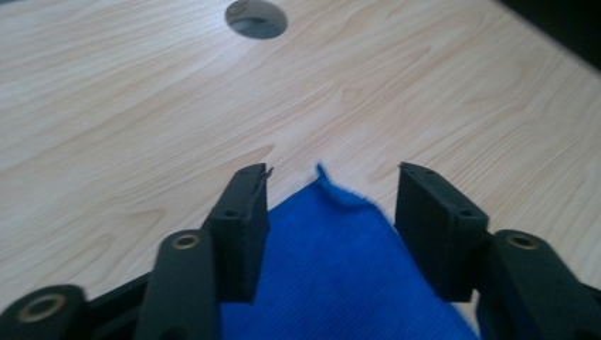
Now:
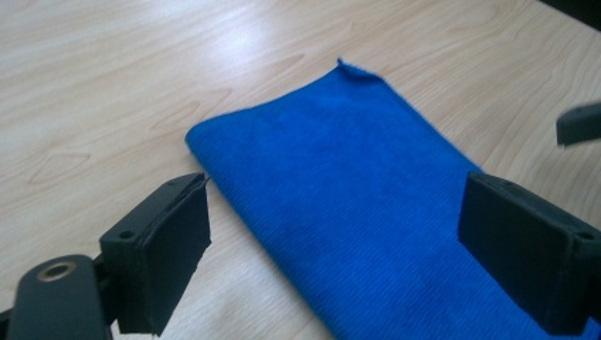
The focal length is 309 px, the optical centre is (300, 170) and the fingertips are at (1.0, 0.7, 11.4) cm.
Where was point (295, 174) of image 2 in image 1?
out of view
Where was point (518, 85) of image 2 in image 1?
[546, 191]
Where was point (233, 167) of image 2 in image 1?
out of view
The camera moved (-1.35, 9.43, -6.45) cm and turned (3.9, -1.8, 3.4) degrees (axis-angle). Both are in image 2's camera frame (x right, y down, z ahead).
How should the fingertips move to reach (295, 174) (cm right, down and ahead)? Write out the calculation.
In image 1: out of view, so can't triangulate
Estimated depth ≈ 18.3 cm
Right of the camera = (x - centre x) × depth / focal length = (295 - 300) × 18.3 / 309 = -0.3 cm
Down from the camera = (y - centre y) × depth / focal length = (174 - 170) × 18.3 / 309 = 0.2 cm
Offset = (right, down, depth) - fingertips = (-0.3, 0.2, 18.3) - (1.0, 0.7, 11.4) = (-1.3, -0.5, 6.9) cm
Between the fingers? no
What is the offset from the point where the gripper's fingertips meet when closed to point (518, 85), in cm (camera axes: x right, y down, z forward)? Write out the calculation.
In image 1: (546, 191)
Lens distortion: small
Without the rotation = (546, 191) rotated by (-3.9, 1.8, -3.4) degrees = (565, 198)
Parallax in y = 198 - 85 = 113 px
Pixels from centre = 198 - 170 = 28 px
Depth = (focal length × move down - pixels from centre × move ahead) / parallax = (309 × 9.43 - 28 × (-6.45)) / 113 = (2913.87 - (-180.6)) / 113 = 3094.47 / 113 = 27.4 cm
Right of the camera ≈ 19.5 cm
Down from the camera ≈ -7.6 cm
Offset = (right, down, depth) - fingertips = (19.5, -7.6, 27.4) - (1.0, 0.7, 11.4) = (18.5, -8.3, 16.0) cm
Between the fingers? no
